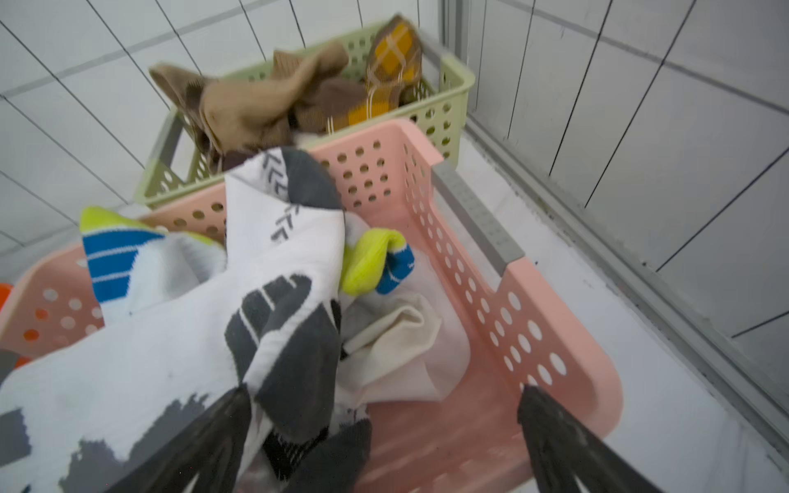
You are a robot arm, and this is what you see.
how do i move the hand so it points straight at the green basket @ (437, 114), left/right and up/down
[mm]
43 to the right, 77 up

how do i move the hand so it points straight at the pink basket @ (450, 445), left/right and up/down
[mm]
38 to the right, 79 down

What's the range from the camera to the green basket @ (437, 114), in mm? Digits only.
230

